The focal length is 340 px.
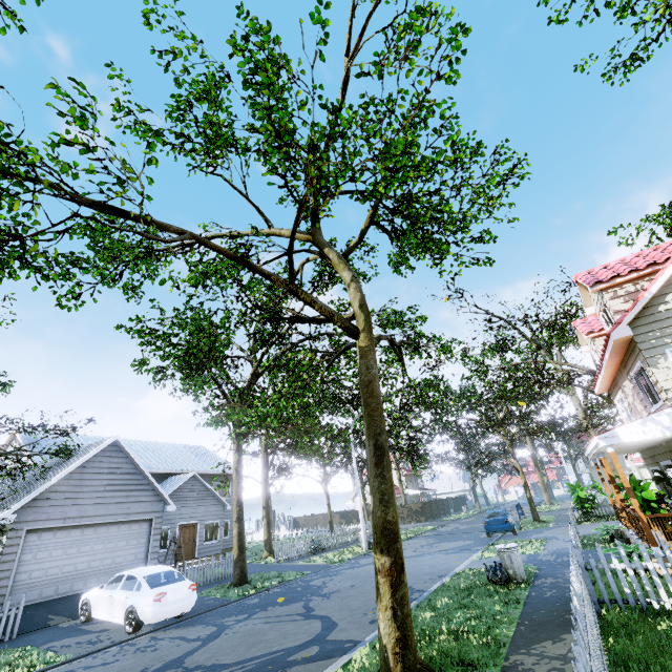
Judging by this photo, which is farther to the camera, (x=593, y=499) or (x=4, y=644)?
(x=593, y=499)

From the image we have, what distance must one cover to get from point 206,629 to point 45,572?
8.24m

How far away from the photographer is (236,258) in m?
7.98

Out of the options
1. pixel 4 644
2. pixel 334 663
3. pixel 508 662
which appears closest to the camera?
pixel 508 662

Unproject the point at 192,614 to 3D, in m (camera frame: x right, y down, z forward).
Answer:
(-4.72, 9.18, 11.06)

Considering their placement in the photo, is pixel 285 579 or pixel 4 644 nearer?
pixel 4 644

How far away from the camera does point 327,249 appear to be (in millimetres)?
9281

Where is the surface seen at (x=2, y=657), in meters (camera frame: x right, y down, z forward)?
(-8.33, 8.04, 8.40)

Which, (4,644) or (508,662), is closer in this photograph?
(508,662)

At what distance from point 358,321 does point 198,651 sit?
8556 mm

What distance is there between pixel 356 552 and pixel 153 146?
2306cm

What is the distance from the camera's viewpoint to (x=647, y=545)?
1014 centimetres

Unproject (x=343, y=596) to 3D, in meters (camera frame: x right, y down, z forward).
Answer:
(0.26, 8.61, 11.09)

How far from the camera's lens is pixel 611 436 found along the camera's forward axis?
9.95 metres

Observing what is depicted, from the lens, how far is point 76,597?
1288 centimetres

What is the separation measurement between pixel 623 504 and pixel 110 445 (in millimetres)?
21221

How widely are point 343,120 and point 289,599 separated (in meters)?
14.2

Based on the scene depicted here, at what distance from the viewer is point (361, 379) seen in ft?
23.9

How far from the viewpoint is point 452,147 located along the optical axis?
931 centimetres

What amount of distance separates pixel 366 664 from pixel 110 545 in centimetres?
1404

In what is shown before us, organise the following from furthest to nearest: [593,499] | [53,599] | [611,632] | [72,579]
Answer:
[593,499] > [72,579] > [53,599] > [611,632]

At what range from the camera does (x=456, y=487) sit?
64250 mm

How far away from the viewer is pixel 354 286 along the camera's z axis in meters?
8.65
